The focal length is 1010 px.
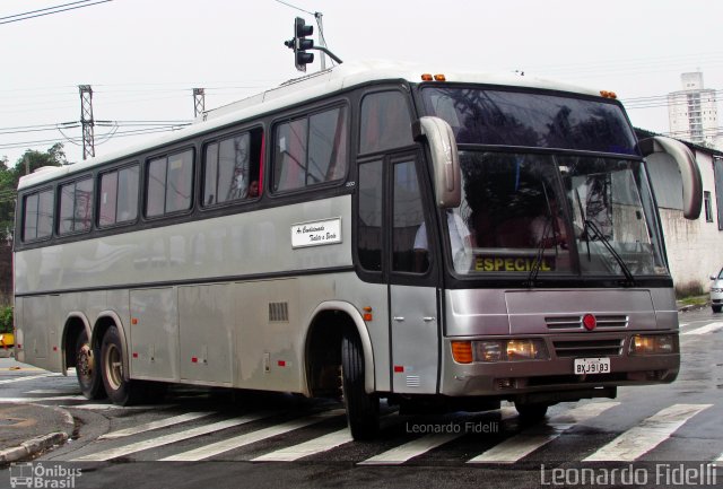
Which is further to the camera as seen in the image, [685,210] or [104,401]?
[104,401]

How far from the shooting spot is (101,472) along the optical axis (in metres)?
9.28

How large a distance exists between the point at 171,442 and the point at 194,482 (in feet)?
9.06

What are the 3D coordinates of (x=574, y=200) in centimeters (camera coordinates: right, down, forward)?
(197, -41, 936)

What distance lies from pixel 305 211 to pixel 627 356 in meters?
3.65

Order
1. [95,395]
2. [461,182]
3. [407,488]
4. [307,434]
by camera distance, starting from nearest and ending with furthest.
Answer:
[407,488] < [461,182] < [307,434] < [95,395]

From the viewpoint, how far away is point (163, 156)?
13.9m

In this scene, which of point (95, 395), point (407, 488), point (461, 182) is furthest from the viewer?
point (95, 395)

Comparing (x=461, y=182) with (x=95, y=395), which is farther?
(x=95, y=395)

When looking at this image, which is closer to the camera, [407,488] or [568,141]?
[407,488]

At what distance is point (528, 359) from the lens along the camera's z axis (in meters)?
8.76

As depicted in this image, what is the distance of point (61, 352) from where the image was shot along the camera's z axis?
16.4 metres

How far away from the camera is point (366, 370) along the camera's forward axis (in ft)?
31.6

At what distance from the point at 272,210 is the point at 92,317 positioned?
553 centimetres

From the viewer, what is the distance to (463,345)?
28.5 ft

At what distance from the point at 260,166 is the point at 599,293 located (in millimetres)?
4355

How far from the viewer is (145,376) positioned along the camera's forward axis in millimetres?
14227

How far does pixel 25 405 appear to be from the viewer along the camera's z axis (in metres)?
14.8

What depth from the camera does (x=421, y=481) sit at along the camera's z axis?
7.86 metres

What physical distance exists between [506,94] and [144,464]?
4936mm

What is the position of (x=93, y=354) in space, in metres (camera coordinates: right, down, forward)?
(-4.14, 1.69, 15.56)

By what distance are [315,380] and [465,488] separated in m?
3.50

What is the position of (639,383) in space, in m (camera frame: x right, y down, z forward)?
(2.57, 1.28, 9.31)
